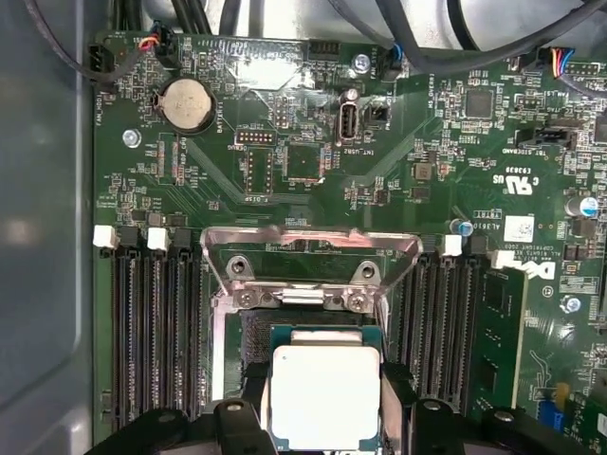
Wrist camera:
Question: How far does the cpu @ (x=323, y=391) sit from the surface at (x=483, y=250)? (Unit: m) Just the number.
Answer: 0.083

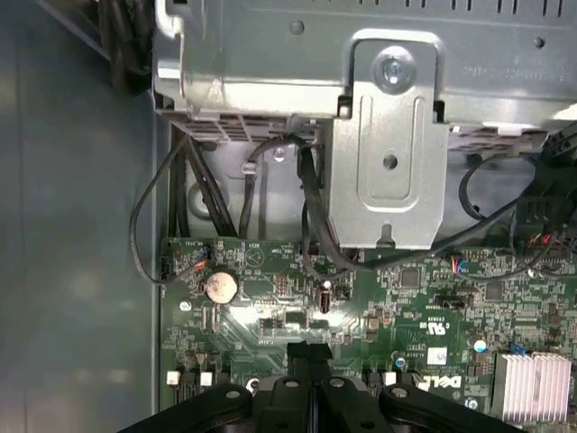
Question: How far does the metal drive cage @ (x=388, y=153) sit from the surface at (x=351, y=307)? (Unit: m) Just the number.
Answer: 0.124

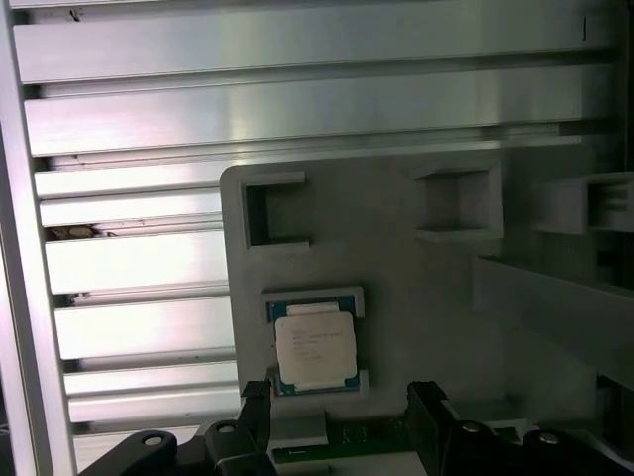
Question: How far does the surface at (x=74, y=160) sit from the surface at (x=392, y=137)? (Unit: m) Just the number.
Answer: 0.184

